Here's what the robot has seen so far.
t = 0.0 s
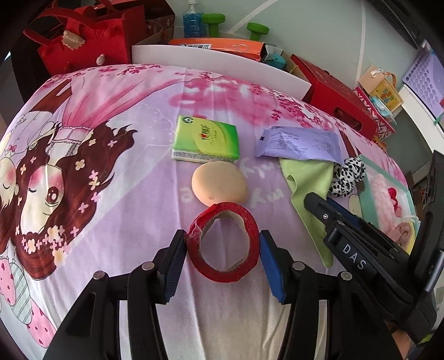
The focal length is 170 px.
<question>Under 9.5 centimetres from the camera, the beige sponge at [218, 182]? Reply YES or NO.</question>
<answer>NO</answer>
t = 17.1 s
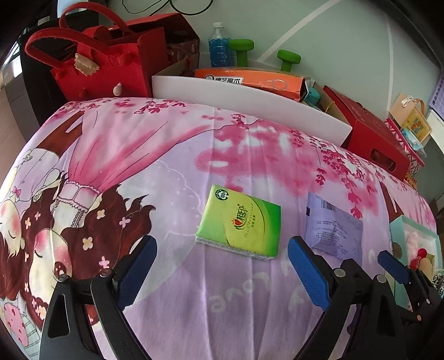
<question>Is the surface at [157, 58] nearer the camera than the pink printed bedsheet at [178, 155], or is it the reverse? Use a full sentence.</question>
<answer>Depth-wise, of the surface at [157, 58] and the pink printed bedsheet at [178, 155], the nearer is the pink printed bedsheet at [178, 155].</answer>
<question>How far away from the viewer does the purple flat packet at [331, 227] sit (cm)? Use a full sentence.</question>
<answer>The photo places the purple flat packet at [331, 227] at a depth of 12.9 centimetres.</answer>
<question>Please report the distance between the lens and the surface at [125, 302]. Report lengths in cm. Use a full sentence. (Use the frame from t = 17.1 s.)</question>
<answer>The estimated depth of the surface at [125, 302] from the camera is 5.9 centimetres.</answer>
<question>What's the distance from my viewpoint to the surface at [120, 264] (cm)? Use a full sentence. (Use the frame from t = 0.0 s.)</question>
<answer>From the lens, the surface at [120, 264] is about 10.6 centimetres away.</answer>
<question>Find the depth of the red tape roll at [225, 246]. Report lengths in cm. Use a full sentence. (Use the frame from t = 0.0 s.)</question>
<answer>The camera is separated from the red tape roll at [225, 246] by 13.5 centimetres.</answer>
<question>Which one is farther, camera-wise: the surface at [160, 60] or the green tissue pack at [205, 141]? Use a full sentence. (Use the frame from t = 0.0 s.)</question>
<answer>Of the surface at [160, 60] and the green tissue pack at [205, 141], the one with the larger depth is the surface at [160, 60].</answer>
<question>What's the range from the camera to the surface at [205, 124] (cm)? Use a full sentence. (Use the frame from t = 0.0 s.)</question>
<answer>In camera coordinates, the surface at [205, 124] has a depth of 16.3 centimetres.</answer>
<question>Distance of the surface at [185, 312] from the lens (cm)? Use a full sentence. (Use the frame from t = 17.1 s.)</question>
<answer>Relative to the camera, the surface at [185, 312] sits at a depth of 9.9 centimetres.</answer>
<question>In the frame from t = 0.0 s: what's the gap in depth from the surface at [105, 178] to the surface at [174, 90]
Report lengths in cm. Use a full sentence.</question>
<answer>The surface at [174, 90] is farther from the camera than the surface at [105, 178] by 8.1 centimetres.</answer>
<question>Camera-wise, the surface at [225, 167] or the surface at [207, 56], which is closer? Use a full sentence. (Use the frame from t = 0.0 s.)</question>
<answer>Depth-wise, of the surface at [225, 167] and the surface at [207, 56], the nearer is the surface at [225, 167].</answer>
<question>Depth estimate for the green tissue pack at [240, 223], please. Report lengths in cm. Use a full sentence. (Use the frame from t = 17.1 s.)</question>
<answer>The camera is separated from the green tissue pack at [240, 223] by 12.5 centimetres.</answer>
